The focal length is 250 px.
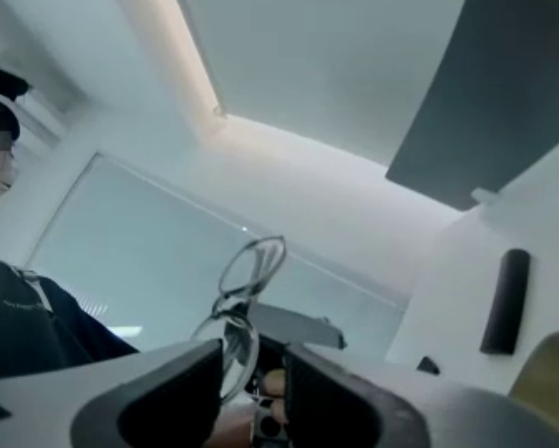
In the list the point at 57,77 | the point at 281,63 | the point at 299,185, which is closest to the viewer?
the point at 281,63

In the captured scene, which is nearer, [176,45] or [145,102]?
[176,45]

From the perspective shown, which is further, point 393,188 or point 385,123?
point 393,188

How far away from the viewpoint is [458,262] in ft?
1.801

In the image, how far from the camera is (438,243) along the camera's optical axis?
0.725 meters

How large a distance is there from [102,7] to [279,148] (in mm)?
774

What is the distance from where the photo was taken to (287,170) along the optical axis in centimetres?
93.8

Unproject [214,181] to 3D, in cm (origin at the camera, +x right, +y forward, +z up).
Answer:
(-26.0, 97.1, 17.1)

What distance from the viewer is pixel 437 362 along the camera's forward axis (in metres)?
0.441

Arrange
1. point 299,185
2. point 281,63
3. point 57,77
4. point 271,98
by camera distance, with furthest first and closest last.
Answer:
point 57,77 → point 299,185 → point 271,98 → point 281,63

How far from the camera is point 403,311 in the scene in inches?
29.97

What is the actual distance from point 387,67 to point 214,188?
723 millimetres

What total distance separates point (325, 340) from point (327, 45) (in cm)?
62.8

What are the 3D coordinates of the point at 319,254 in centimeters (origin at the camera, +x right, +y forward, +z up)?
(13.5, 84.4, -10.4)

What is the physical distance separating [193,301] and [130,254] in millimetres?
353

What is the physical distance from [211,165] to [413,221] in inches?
31.60

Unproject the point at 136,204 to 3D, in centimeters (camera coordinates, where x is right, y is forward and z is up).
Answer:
(-63.0, 99.5, 8.3)

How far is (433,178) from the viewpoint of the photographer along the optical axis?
52.9 cm

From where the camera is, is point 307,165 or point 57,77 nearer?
point 307,165

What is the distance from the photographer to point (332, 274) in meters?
0.825

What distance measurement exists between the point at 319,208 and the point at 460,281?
501 millimetres

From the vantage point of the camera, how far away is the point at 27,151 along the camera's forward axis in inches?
41.90

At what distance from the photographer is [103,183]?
1.049 meters
